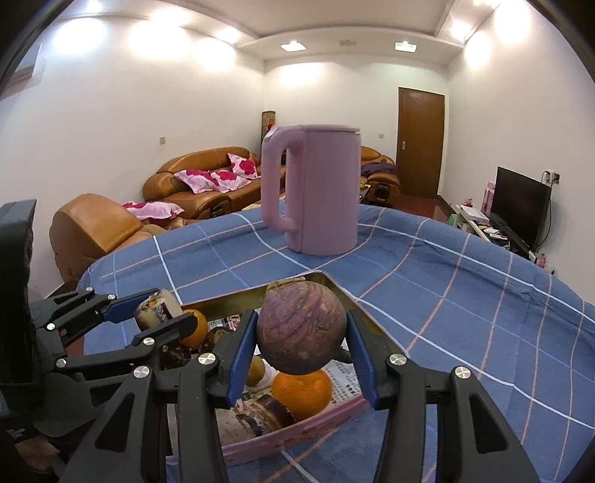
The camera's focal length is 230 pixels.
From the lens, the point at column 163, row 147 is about 2.169 metres away.
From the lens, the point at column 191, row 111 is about 2.380 metres away.
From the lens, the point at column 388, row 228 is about 0.404 metres away.
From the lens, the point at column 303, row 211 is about 0.356 metres away.
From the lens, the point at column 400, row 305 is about 0.268 metres away.
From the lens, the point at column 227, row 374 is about 0.070 metres away.
